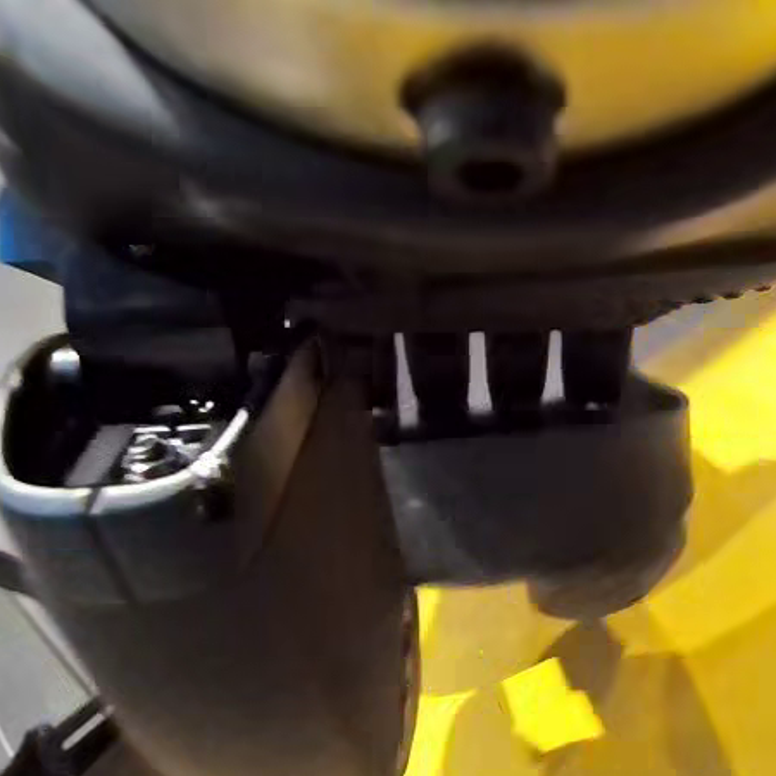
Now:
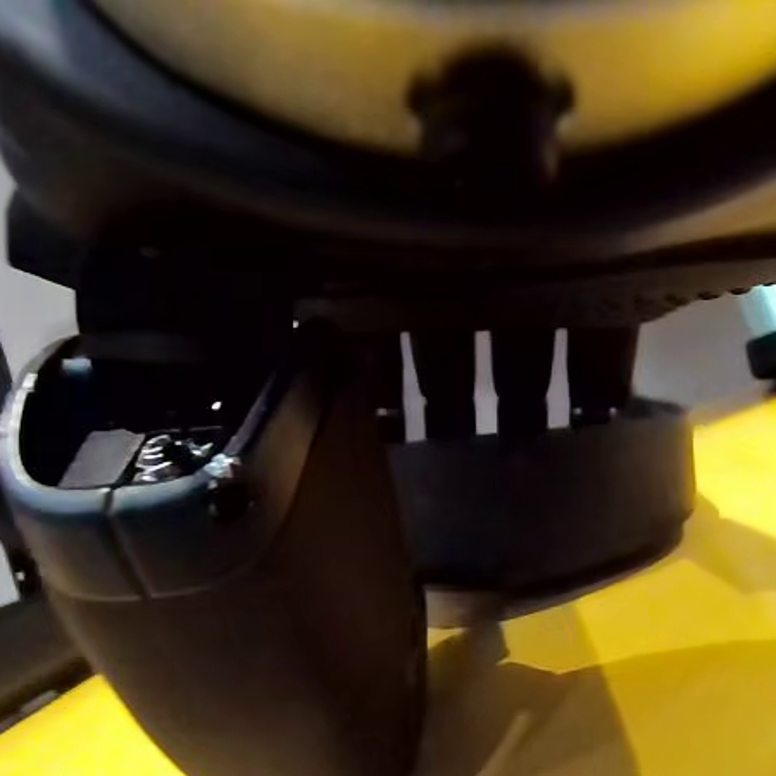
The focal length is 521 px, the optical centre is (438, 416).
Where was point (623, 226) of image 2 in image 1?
on the gripper
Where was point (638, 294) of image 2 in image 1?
on the gripper
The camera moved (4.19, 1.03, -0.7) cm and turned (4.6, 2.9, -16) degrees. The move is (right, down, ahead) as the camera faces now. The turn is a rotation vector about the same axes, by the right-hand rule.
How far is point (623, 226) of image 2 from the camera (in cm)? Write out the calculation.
In image 1: it moves with the camera, so can't triangulate
Depth by eye ~ 6.0 cm
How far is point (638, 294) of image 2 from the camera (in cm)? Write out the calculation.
In image 1: it moves with the camera, so can't triangulate
Depth by eye ~ 7.3 cm
